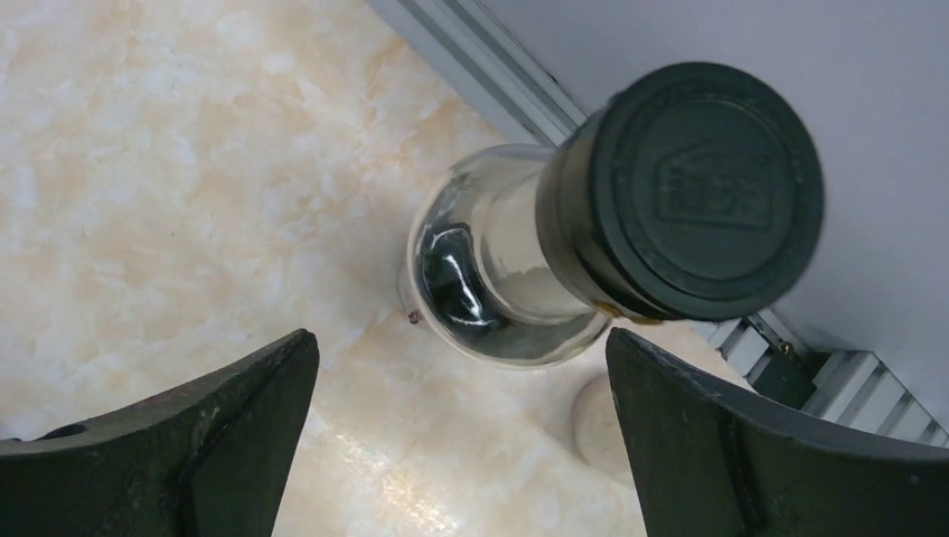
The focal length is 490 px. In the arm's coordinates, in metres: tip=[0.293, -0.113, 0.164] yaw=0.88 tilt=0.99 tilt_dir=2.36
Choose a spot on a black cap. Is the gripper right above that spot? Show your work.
Black cap: pixel (683, 184)
Where the gripper would land: (462, 338)
Offset right in the image ≈ 0.018 m
Offset up in the image ≈ 0.022 m
Image right, in the arm's axes = (cos(yaw), sin(yaw)) = (cos(0.88), sin(0.88)) = (0.637, 0.771)
Image up, in the arm's axes = (-sin(yaw), cos(yaw)) = (-0.771, 0.637)
Move = offset right × image right + offset up × image up = 0.018 × (0.637, 0.771) + 0.022 × (-0.771, 0.637) = (-0.005, 0.028) m
Goal = tip + move = (0.293, -0.113) + (-0.005, 0.028) = (0.288, -0.085) m
Length of the move = √((-0.005)² + 0.028²) = 0.028 m
Lined up (within 0.02 m)? 0.028 ≥ 0.02, so no
